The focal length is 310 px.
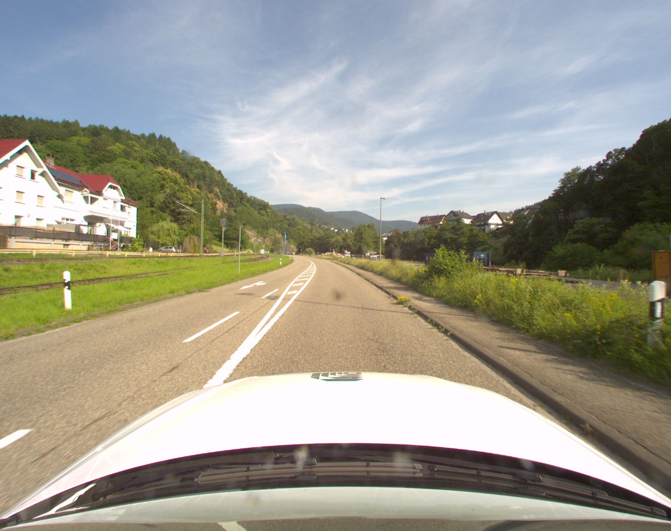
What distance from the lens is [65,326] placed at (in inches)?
282

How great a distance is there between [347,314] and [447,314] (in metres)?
2.45

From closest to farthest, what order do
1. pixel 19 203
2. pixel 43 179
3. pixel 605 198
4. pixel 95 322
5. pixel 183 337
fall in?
1. pixel 183 337
2. pixel 95 322
3. pixel 19 203
4. pixel 43 179
5. pixel 605 198

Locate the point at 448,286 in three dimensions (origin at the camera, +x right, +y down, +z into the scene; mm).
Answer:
(3973, 713, 11062)

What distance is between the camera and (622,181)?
77.8 m

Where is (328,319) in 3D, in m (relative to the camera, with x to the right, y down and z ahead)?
(-0.18, 1.28, 7.52)

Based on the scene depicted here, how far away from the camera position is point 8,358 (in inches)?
191

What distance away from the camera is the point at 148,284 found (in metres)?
15.0

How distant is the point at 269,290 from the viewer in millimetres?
14016

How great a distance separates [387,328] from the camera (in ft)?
21.4

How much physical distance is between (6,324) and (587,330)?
1072 centimetres

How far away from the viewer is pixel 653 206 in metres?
75.8

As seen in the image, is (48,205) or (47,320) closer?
(47,320)

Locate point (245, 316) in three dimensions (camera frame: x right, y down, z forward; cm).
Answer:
(-230, 129, 797)

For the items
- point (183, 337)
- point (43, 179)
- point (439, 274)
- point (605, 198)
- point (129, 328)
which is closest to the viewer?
point (183, 337)

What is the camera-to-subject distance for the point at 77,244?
3730cm

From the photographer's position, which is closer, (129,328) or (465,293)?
(129,328)

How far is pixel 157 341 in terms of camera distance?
18.9 ft

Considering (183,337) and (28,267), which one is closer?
(183,337)

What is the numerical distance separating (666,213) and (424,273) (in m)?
85.7

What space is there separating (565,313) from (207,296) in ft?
37.4

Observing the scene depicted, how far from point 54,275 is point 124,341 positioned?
51.1ft

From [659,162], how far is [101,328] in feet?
370
